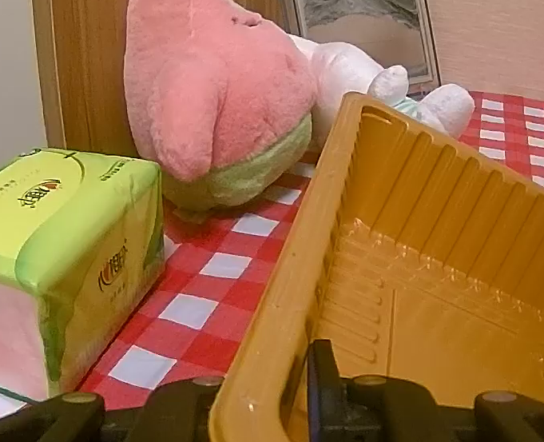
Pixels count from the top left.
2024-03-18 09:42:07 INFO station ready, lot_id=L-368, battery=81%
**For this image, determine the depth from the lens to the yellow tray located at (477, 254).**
32 cm

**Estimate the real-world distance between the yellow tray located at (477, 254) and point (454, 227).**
2 cm

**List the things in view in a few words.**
plastic bin, tissue pack, plush toys, checked tablecloth, framed picture

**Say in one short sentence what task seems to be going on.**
The gripper seems to be handling or moving a plastic bin on a table.

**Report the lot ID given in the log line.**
L-368

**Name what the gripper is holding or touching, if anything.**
apparently the orange-yellow plastic bin

